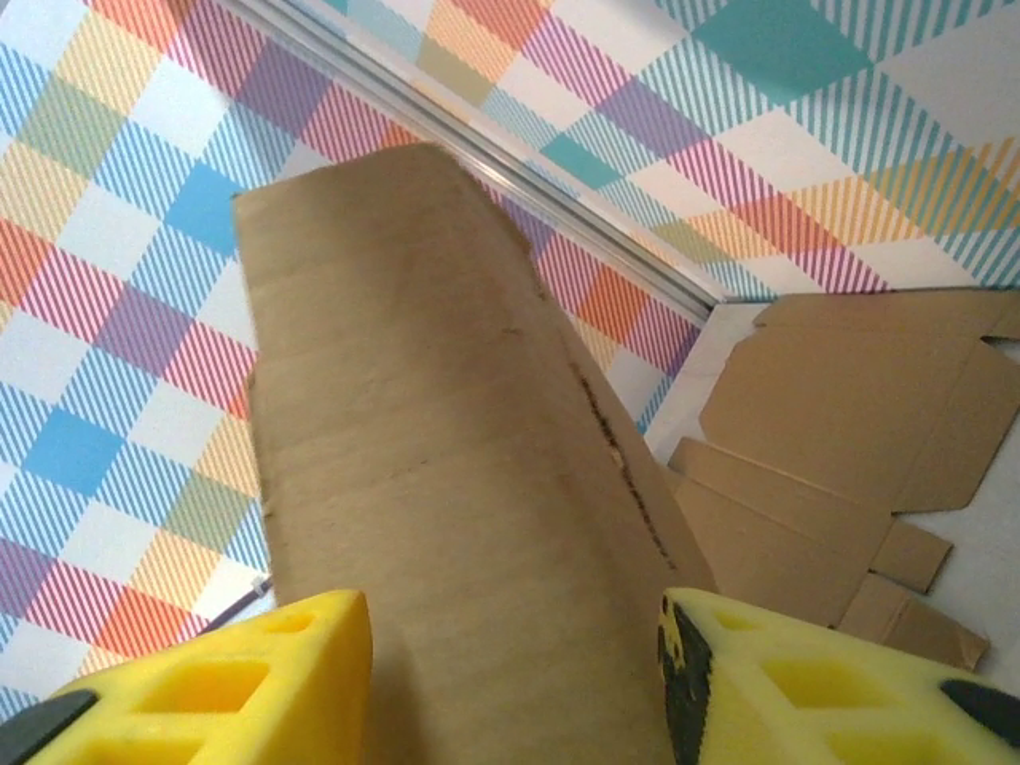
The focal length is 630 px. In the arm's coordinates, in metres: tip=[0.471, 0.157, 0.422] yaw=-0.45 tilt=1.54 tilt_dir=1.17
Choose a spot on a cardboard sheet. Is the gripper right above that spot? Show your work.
Cardboard sheet: at (458, 470)
Going straight down, the gripper lands at: (569, 649)
Gap right in the image: about -0.001 m
Gap up in the image: about 0.027 m
Image right, in the arm's axes = (cos(yaw), sin(yaw)) = (cos(-0.45), sin(-0.45)) = (0.900, -0.435)
Image up, in the arm's axes = (-sin(yaw), cos(yaw)) = (0.435, 0.900)
Move = gap right * image right + gap up * image up = -0.001 * (0.900, -0.435) + 0.027 * (0.435, 0.900) = (0.011, 0.025) m
Goal = tip + move = (0.471, 0.157) + (0.011, 0.025) = (0.482, 0.182) m
Distance to move = sqrt(0.011^2 + 0.025^2) = 0.027 m
Lined up (within 0.02 m)? 0.027 >= 0.02, so no
